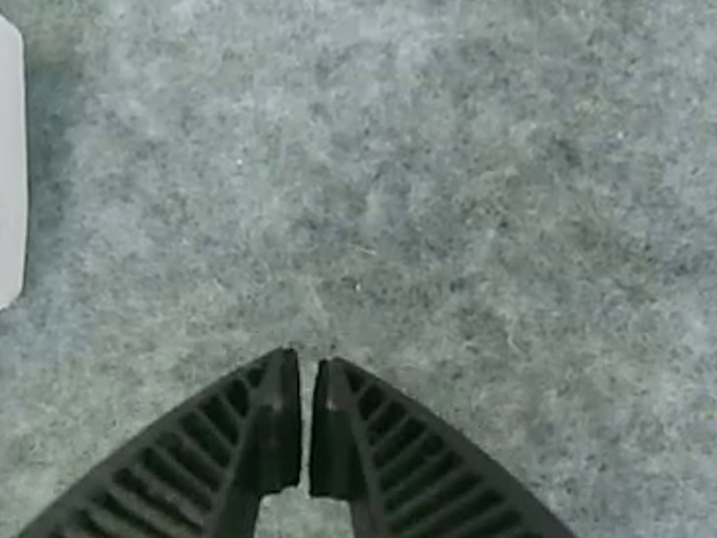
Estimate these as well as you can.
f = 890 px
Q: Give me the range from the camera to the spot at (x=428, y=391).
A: 0.162 m
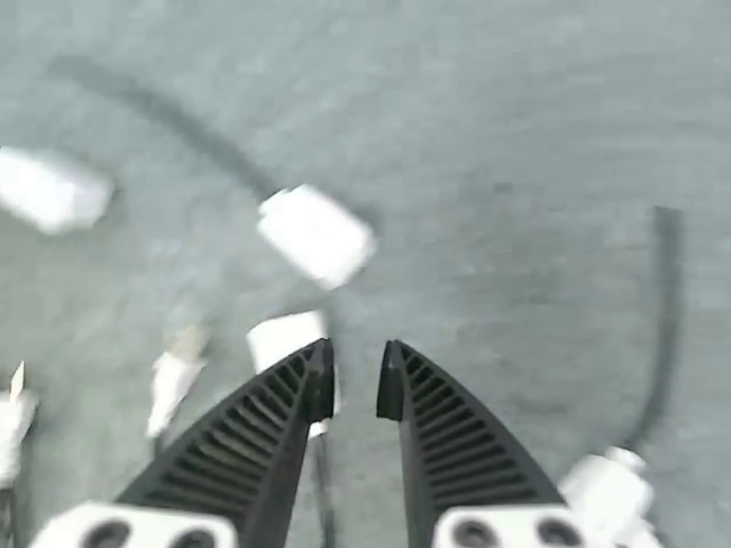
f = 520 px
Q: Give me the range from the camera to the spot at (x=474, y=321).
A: 0.264 m
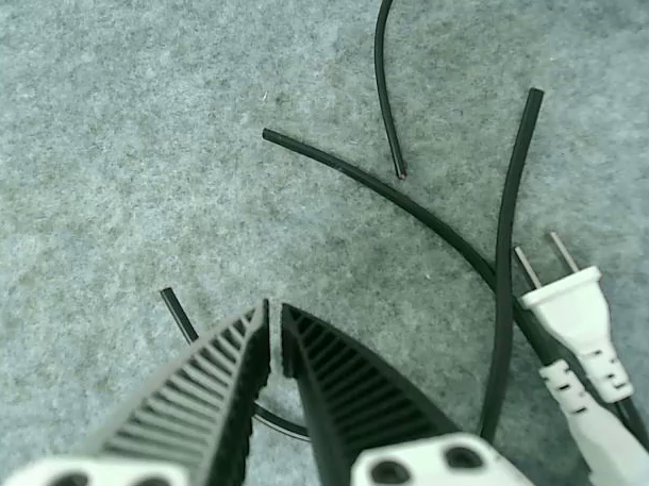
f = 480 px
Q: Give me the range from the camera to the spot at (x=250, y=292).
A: 0.164 m
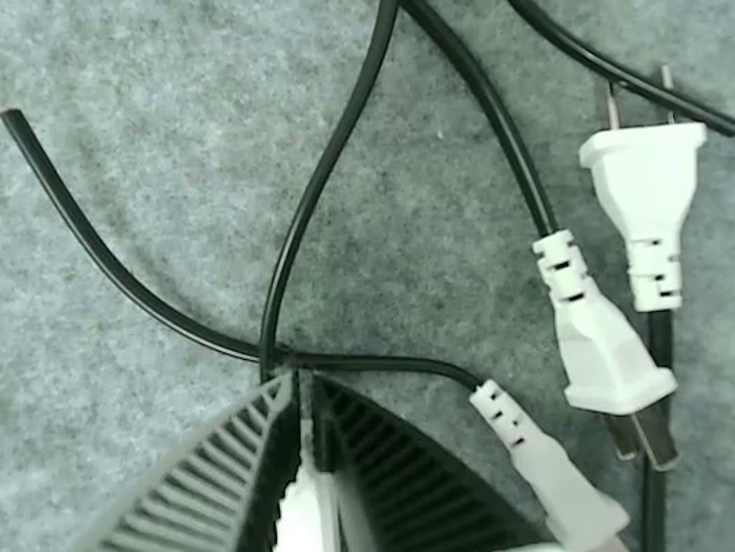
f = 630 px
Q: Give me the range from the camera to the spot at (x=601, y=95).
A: 0.133 m
